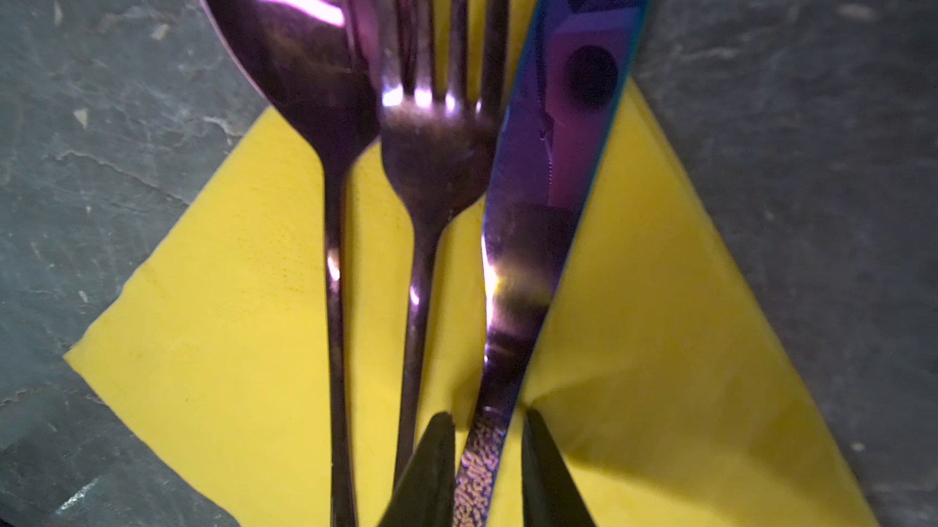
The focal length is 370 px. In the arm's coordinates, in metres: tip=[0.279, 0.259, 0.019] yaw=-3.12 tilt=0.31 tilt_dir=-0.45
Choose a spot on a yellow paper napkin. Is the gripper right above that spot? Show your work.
Yellow paper napkin: at (714, 481)
Spot straight below the gripper: (486, 431)
Offset right in the image ≈ 0.055 m
Offset up in the image ≈ -0.002 m
Image right, in the arm's axes = (cos(yaw), sin(yaw)) = (cos(-3.12), sin(-3.12)) = (-1.000, -0.022)
Image up, in the arm's axes = (-sin(yaw), cos(yaw)) = (0.022, -1.000)
Move = offset right * image right + offset up * image up = 0.055 * (-1.000, -0.022) + (-0.002) * (0.022, -1.000) = (-0.055, 0.001) m
Goal = tip + move = (0.279, 0.259) + (-0.055, 0.001) = (0.224, 0.260) m
Length of the move = sqrt((-0.055)^2 + 0.001^2) = 0.055 m
Lined up (within 0.02 m)? 0.055 >= 0.02, so no
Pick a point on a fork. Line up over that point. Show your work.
Fork: at (437, 134)
Spot straight below the gripper: (486, 431)
Offset right in the image ≈ -0.008 m
Offset up in the image ≈ 0.071 m
Image right, in the arm's axes = (cos(yaw), sin(yaw)) = (cos(-3.12), sin(-3.12)) = (-1.000, -0.022)
Image up, in the arm's axes = (-sin(yaw), cos(yaw)) = (0.022, -1.000)
Move = offset right * image right + offset up * image up = -0.008 * (-1.000, -0.022) + 0.071 * (0.022, -1.000) = (0.010, -0.071) m
Goal = tip + move = (0.279, 0.259) + (0.010, -0.071) = (0.289, 0.188) m
Length of the move = sqrt(0.010^2 + (-0.071)^2) = 0.072 m
Already lined up (within 0.02 m)? 0.072 >= 0.02, so no
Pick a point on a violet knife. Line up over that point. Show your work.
Violet knife: at (583, 33)
Spot straight below the gripper: (486, 431)
Offset right in the image ≈ 0.018 m
Offset up in the image ≈ 0.088 m
Image right, in the arm's axes = (cos(yaw), sin(yaw)) = (cos(-3.12), sin(-3.12)) = (-1.000, -0.022)
Image up, in the arm's axes = (-sin(yaw), cos(yaw)) = (0.022, -1.000)
Move = offset right * image right + offset up * image up = 0.018 * (-1.000, -0.022) + 0.088 * (0.022, -1.000) = (-0.016, -0.088) m
Goal = tip + move = (0.279, 0.259) + (-0.016, -0.088) = (0.263, 0.171) m
Length of the move = sqrt((-0.016)^2 + (-0.088)^2) = 0.089 m
Already lined up (within 0.02 m)? 0.089 >= 0.02, so no
